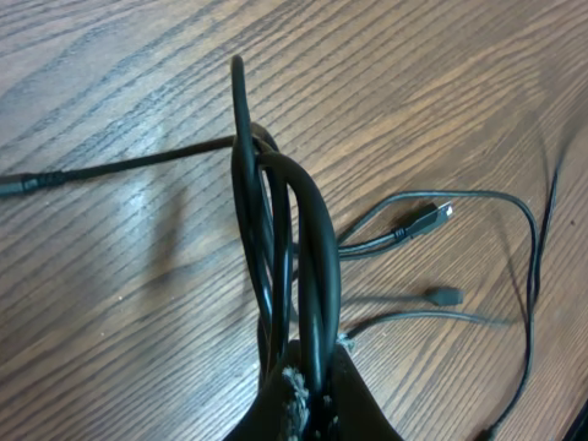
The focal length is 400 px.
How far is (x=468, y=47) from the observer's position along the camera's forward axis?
323mm

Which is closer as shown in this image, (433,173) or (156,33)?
(156,33)

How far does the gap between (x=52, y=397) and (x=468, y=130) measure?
333 mm

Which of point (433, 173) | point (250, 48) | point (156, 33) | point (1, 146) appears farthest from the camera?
point (433, 173)

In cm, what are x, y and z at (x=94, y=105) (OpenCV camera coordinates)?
(-10.2, -5.9, 21.1)

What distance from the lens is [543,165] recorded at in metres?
0.365

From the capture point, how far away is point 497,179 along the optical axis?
13.30 inches

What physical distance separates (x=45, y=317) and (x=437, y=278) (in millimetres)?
258

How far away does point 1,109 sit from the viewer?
195 millimetres

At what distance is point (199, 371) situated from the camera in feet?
0.760

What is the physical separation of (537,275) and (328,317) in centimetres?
35.5

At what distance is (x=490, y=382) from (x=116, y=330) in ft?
0.988

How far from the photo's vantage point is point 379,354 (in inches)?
11.18

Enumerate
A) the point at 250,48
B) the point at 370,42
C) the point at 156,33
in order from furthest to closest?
the point at 370,42 → the point at 250,48 → the point at 156,33

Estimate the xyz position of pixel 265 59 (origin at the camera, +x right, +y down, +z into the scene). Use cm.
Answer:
(-1.7, -10.0, 24.9)

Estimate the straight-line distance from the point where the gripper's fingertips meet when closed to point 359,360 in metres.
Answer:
0.197

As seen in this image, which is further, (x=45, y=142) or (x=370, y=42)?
(x=370, y=42)

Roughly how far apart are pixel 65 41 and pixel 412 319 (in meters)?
0.277

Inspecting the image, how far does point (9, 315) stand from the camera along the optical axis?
0.196m

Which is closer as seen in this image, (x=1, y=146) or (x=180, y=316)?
(x=1, y=146)

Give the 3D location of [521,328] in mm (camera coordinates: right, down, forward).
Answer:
(209, 100, 350)

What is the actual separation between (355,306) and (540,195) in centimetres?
22.8

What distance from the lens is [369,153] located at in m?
0.281

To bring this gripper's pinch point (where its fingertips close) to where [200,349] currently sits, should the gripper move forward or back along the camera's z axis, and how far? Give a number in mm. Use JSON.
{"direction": "forward", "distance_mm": 137}

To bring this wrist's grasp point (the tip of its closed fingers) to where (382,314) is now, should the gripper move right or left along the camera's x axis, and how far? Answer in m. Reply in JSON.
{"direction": "right", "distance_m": 0.059}

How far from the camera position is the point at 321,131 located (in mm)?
265

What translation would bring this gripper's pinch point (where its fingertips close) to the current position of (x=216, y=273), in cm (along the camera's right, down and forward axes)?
(-5.1, -0.3, 14.1)
